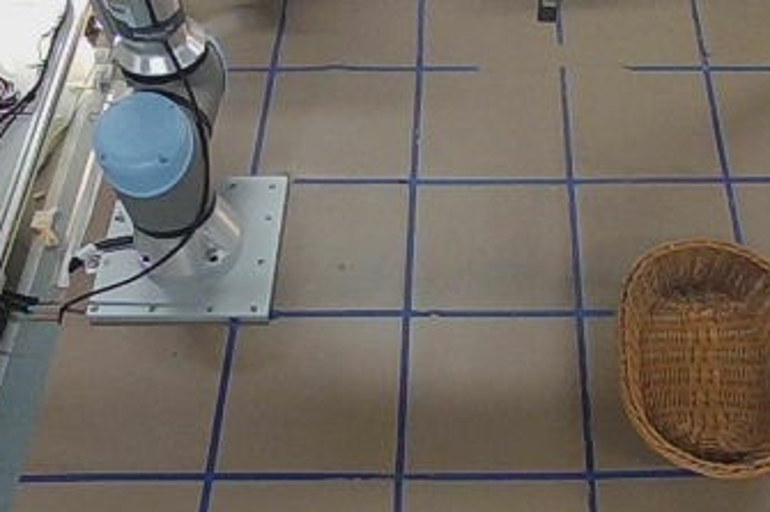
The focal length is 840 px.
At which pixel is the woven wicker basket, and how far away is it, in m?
(715, 336), 1.141 m
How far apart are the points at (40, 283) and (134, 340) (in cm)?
123.6
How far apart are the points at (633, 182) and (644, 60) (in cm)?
27.7
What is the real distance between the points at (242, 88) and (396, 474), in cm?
74.3
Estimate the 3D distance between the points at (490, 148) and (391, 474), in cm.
56.9
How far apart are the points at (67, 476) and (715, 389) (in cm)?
83.6
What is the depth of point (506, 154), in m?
1.33
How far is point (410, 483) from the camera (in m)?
1.06
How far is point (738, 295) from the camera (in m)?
1.17
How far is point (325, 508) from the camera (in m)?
1.05
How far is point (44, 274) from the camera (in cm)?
219.5
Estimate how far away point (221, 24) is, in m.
1.47
